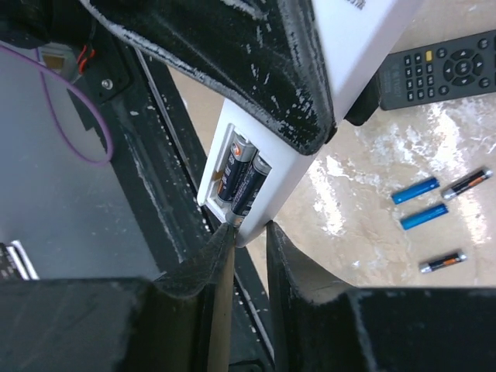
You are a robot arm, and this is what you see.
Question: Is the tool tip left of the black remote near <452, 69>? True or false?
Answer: true

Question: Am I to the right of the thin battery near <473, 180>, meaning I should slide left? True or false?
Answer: false

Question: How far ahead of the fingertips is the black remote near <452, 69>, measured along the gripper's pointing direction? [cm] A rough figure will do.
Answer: approx. 15 cm

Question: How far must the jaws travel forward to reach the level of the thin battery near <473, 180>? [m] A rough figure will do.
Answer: approx. 0.10 m

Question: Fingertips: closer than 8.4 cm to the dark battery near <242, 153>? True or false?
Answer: true

